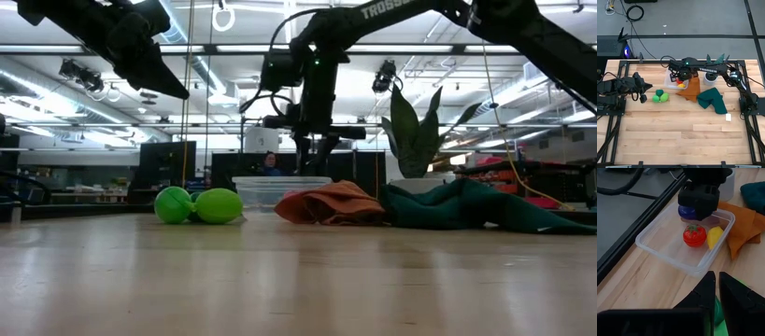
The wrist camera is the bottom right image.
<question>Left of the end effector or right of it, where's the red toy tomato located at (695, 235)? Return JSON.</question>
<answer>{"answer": "left"}</answer>
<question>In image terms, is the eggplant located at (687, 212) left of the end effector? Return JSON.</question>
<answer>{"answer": true}</answer>
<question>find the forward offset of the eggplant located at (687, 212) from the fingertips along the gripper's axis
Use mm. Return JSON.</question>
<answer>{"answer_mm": 245}</answer>
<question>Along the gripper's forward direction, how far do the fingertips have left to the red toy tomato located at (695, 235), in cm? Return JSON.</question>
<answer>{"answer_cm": 23.1}</answer>
